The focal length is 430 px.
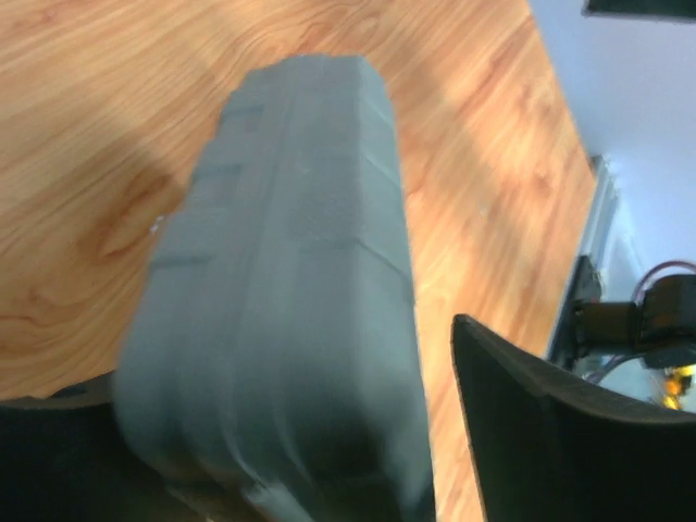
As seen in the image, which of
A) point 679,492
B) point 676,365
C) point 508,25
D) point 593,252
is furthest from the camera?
point 593,252

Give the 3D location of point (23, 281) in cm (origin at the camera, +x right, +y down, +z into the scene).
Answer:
(-12.4, 0.6, 15.7)

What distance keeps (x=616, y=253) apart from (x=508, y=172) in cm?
33.9

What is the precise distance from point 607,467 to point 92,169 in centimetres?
19.9

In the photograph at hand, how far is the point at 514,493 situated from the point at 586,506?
2.1cm

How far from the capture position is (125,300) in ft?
0.593

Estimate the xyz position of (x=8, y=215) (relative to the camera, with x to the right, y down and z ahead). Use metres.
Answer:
(-0.129, -0.018, 0.156)

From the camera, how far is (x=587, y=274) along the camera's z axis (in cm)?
54.2

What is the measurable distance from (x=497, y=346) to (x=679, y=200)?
2.405ft

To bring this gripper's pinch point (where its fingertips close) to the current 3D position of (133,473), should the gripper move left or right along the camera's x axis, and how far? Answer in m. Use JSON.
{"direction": "left", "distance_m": 0.034}

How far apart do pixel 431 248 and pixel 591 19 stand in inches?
17.32

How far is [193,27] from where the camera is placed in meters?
0.213

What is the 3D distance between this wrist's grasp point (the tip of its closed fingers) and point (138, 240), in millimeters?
106

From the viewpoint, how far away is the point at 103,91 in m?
0.182

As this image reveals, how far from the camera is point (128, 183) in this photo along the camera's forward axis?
0.186m

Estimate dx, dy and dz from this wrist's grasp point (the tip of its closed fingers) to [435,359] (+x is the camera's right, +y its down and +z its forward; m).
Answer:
(0.063, 0.054, 0.175)

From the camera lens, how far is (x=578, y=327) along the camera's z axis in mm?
486

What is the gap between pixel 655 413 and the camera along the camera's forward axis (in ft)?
0.210

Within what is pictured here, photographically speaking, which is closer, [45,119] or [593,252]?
[45,119]

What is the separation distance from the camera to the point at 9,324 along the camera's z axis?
0.504ft

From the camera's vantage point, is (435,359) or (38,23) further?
(435,359)

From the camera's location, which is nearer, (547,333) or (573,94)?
(547,333)

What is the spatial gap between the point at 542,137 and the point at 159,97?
446 mm

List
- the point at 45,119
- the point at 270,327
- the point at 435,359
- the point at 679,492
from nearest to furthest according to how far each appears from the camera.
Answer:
the point at 679,492, the point at 270,327, the point at 45,119, the point at 435,359

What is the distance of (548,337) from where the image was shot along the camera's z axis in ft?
1.530

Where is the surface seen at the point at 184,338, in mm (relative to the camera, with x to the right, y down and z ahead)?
(-30, 13, 74)

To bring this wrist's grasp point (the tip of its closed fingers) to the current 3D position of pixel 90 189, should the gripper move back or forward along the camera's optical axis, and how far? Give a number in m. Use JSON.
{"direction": "forward", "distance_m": 0.026}
